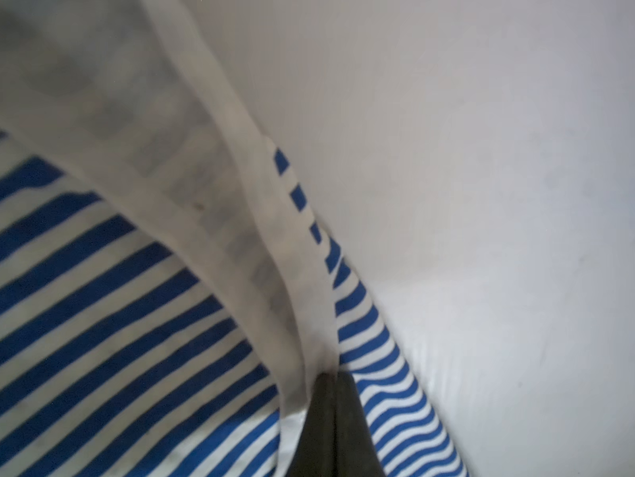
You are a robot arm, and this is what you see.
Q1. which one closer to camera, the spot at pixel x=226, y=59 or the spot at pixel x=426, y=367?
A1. the spot at pixel x=226, y=59

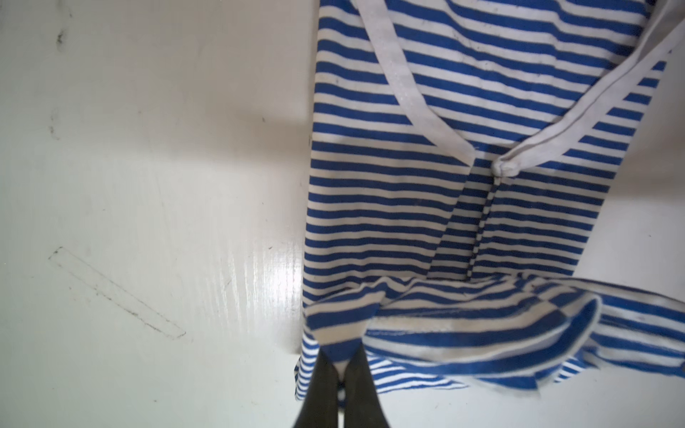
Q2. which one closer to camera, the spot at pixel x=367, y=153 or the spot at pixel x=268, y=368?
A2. the spot at pixel x=367, y=153

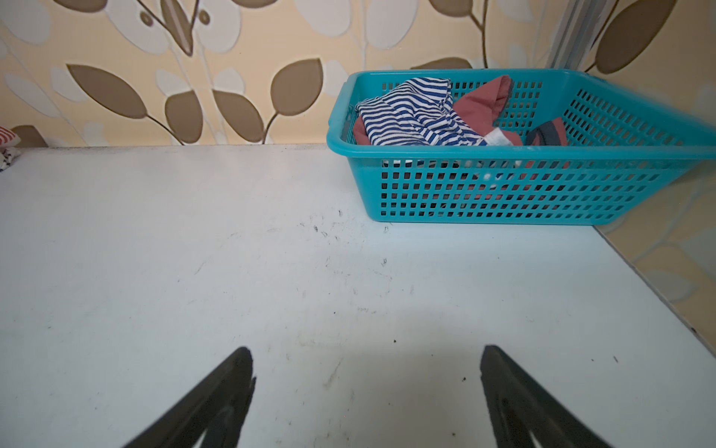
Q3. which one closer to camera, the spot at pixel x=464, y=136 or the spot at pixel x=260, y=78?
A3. the spot at pixel x=464, y=136

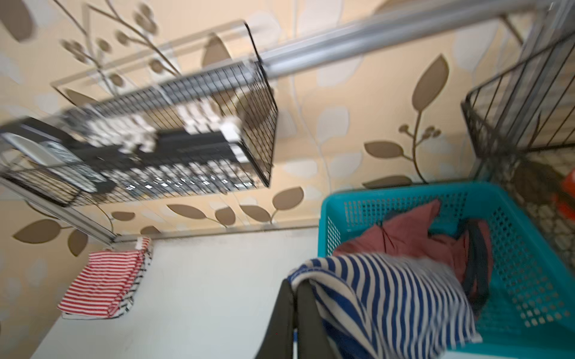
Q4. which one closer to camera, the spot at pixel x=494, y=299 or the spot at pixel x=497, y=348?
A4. the spot at pixel x=497, y=348

